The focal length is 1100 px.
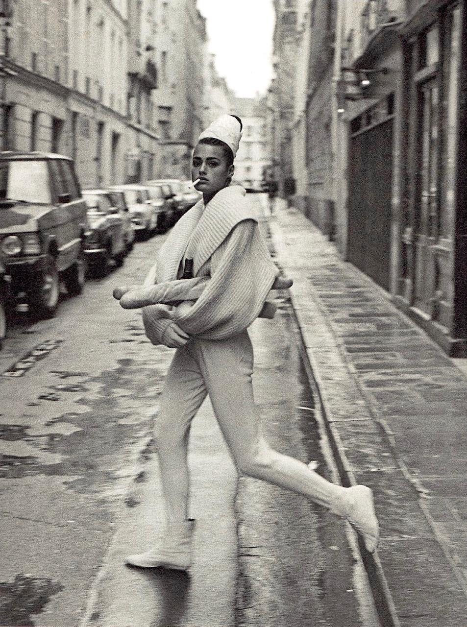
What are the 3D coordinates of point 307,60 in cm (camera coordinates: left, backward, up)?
(-277, -4144, 951)

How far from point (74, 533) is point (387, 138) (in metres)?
11.1

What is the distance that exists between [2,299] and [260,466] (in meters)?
7.65

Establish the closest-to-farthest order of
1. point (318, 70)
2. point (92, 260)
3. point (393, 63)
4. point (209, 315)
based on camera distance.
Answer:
point (209, 315)
point (393, 63)
point (92, 260)
point (318, 70)

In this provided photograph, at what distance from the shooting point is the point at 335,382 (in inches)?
324

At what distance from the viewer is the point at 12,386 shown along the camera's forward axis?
8766mm

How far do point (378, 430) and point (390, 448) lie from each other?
460 mm

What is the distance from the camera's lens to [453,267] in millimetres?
10016

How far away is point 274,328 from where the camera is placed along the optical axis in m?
12.2

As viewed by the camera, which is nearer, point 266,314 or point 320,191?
point 266,314

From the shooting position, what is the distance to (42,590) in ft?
13.8

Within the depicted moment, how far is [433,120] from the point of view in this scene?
1169 cm

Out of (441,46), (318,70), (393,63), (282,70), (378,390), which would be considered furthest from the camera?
(282,70)

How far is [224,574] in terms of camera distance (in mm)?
4363

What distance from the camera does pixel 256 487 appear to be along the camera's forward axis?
18.7 ft

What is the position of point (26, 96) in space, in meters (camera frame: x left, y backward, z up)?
(5.10, -27.16, 5.36)

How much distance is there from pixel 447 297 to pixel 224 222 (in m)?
6.80

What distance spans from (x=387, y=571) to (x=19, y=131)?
23.6m

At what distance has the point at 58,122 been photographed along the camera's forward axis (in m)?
31.9

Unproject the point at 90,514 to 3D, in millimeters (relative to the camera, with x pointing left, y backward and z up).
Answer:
(681, -5234, -957)

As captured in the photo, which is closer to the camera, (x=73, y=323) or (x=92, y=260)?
(x=73, y=323)

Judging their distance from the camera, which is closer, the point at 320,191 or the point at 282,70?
the point at 320,191

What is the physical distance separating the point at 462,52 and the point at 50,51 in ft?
72.6
